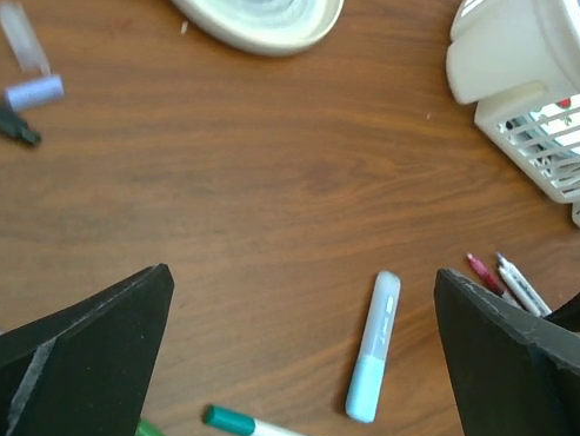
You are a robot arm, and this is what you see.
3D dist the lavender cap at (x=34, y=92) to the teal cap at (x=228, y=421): 231 mm
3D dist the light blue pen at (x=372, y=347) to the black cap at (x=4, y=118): 289 mm
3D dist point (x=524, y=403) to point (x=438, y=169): 413 mm
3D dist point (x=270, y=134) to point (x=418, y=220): 170 mm
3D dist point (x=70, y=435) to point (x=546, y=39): 448 mm
